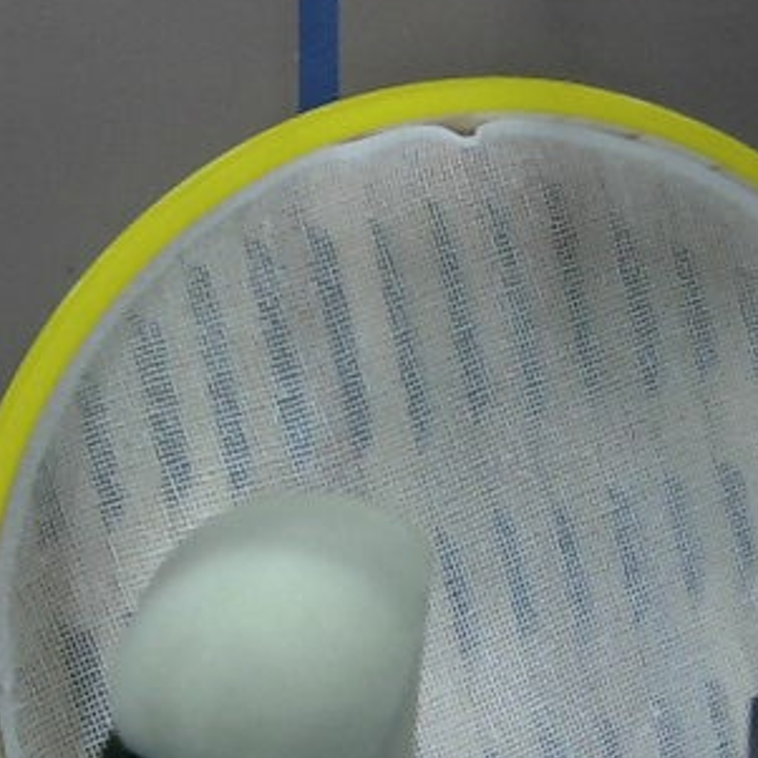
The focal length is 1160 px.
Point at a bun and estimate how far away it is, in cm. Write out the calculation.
Pixel: (283, 688)
Opposite edges: (114, 705), (416, 716)
Span in the image = sqrt((416 - 114)^2 + (716 - 705)^2) = 302 px
Real span ≈ 4.6 cm
Distance = focal length * real span / span in the image = 1160 * 4.6 / 302 = 17.7 cm
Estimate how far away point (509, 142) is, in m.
0.26
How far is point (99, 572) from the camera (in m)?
0.24
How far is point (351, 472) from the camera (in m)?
0.26
